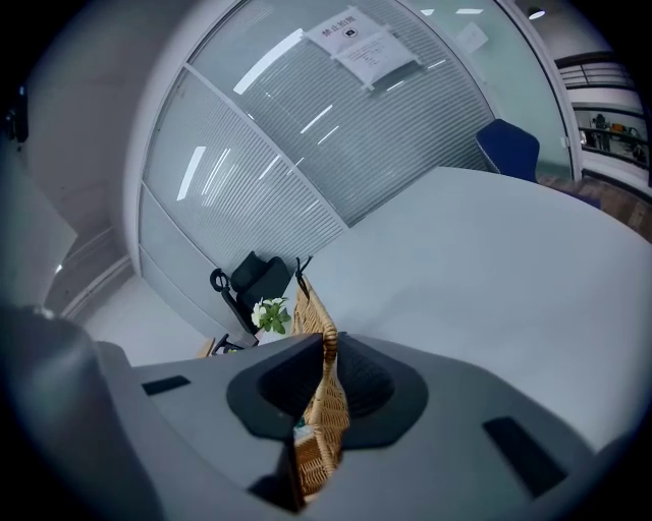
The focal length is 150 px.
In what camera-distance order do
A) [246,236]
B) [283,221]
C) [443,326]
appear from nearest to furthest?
[443,326], [283,221], [246,236]

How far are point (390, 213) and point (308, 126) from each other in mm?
583

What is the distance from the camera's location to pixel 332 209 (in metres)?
0.800

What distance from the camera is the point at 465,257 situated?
229mm

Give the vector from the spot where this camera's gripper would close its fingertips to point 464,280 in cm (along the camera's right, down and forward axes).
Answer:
(23.0, -1.6, 9.9)

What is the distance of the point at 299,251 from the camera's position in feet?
3.220

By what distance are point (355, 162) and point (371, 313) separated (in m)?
0.702

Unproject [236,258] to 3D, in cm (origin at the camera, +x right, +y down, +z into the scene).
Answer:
(-71.9, 0.6, 109.4)

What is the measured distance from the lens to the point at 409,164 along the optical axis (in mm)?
640

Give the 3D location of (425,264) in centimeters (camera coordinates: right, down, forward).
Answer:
(20.3, 1.2, 29.4)

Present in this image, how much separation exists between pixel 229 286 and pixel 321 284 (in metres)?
0.951

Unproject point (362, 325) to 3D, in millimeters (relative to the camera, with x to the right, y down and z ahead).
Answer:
(68, 139, 300)

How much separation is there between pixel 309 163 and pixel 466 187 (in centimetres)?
68.7

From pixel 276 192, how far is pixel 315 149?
316 mm

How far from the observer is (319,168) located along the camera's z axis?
72.0cm

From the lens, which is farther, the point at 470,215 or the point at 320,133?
the point at 320,133

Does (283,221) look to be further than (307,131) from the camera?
Yes

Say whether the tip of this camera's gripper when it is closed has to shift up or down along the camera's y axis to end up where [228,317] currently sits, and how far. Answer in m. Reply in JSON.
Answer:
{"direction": "down", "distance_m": 0.685}

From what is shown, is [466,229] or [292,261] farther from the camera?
[292,261]

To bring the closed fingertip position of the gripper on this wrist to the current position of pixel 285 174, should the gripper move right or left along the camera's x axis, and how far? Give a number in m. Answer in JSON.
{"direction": "left", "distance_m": 0.224}

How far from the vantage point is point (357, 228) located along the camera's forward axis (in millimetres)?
753

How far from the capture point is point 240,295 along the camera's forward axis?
1042mm

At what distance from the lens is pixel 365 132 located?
0.600 m

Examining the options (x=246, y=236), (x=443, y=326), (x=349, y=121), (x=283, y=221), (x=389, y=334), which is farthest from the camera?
(x=246, y=236)

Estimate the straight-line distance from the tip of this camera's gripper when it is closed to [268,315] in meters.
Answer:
0.325

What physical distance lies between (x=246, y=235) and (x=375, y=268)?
0.912 meters

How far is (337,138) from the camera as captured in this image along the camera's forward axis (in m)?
0.633
